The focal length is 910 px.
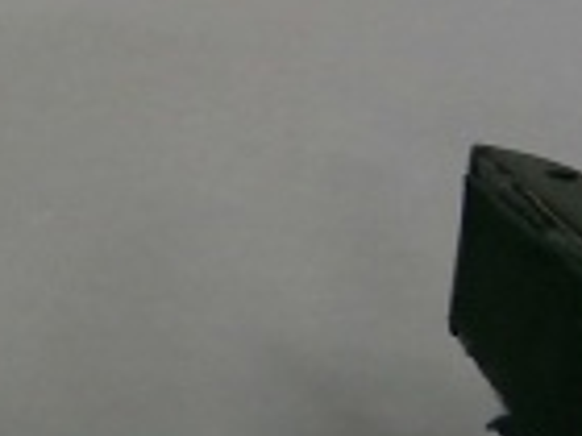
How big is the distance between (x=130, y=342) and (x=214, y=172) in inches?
1.25

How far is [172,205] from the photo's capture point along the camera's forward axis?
0.140 m

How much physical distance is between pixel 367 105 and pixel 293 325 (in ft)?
0.142

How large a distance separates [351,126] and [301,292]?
0.032 m

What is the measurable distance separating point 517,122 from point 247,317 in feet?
0.197

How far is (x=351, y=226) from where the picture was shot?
0.473 feet

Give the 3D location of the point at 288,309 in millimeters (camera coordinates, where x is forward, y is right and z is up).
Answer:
(135, -1, -13)

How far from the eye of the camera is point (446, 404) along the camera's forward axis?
133 mm

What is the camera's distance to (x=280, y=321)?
0.134m

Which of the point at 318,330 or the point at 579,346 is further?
the point at 318,330

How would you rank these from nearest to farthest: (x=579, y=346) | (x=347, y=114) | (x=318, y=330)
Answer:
(x=579, y=346) → (x=318, y=330) → (x=347, y=114)

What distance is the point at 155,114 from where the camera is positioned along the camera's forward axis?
14.8 cm

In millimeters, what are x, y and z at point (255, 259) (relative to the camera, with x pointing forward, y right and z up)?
(138, -6, -6)

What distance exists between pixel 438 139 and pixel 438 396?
0.145ft

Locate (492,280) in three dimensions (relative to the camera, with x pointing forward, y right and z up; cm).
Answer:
(9.4, 1.9, -0.6)

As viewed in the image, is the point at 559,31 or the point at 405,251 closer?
the point at 405,251

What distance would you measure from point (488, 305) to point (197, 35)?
8.3cm

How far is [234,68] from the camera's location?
0.510ft

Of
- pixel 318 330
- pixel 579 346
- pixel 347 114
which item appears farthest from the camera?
pixel 347 114

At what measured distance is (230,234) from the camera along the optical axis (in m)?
0.140

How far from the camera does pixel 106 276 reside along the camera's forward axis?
0.434 feet

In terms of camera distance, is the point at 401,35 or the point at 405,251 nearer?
the point at 405,251

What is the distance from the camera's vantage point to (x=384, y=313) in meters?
0.138
